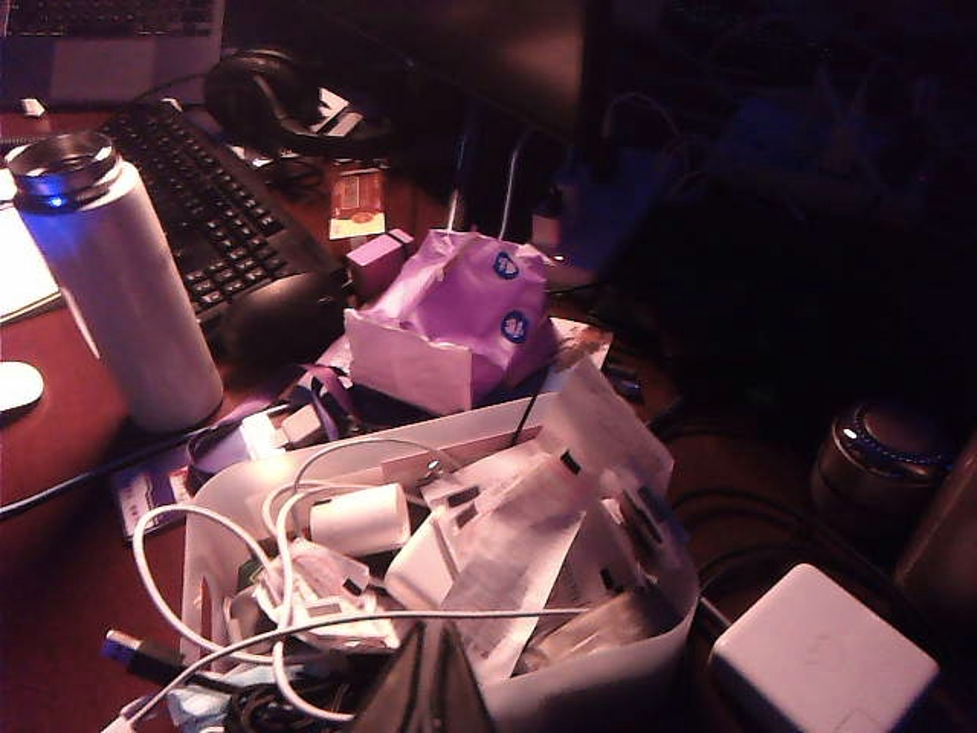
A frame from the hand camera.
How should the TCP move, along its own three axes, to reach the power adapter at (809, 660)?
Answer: 0.156 meters right, then 0.216 meters down, then 0.153 meters forward
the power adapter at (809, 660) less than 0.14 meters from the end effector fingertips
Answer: No
